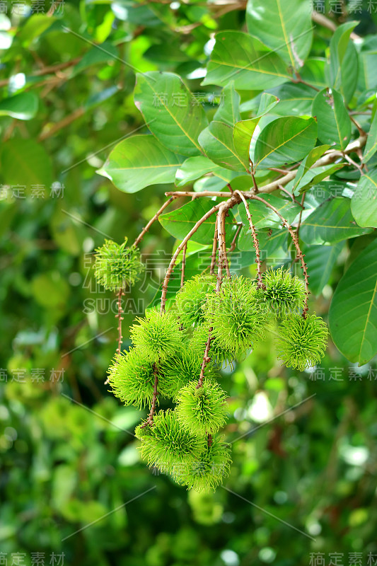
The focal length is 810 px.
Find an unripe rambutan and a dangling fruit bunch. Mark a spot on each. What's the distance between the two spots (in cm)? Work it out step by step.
Unripe rambutan: pixel (157, 335), depth ≈ 64.9 cm
Dangling fruit bunch: pixel (199, 358), depth ≈ 66.8 cm
Offset across the image ≈ 3.9 cm
Depth offset = 66.8 − 64.9 = 1.9 cm
Straight-line distance = √(offset across the image² + depth offset²) = √(3.9² + 1.9²) = 4.3 cm
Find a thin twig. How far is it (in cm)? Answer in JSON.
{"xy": [254, 240], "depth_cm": 64.3}
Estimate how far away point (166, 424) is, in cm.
65.1
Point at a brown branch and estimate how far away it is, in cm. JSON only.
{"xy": [180, 249], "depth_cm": 65.9}
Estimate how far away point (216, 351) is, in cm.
66.5
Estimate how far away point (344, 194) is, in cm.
79.4
